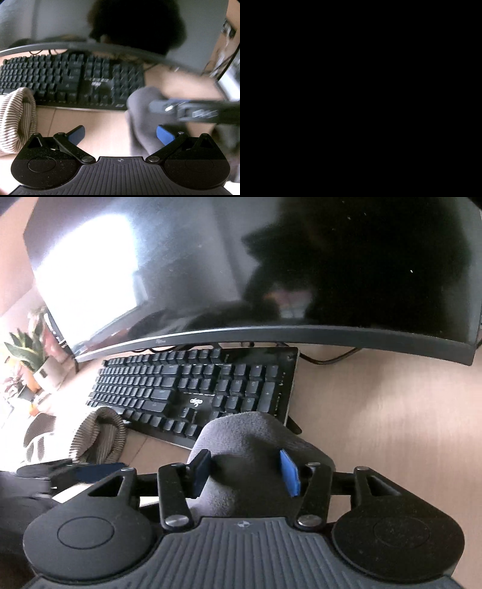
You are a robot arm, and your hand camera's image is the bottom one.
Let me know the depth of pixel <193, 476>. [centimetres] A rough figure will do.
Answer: 10 centimetres
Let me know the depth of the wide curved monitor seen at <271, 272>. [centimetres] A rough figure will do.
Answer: 15 centimetres
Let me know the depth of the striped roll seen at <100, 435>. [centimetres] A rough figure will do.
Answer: 28 centimetres
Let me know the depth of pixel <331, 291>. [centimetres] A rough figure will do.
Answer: 14 centimetres
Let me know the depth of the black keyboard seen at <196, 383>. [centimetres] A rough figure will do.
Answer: 26 centimetres
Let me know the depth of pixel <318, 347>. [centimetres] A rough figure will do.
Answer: 30 centimetres
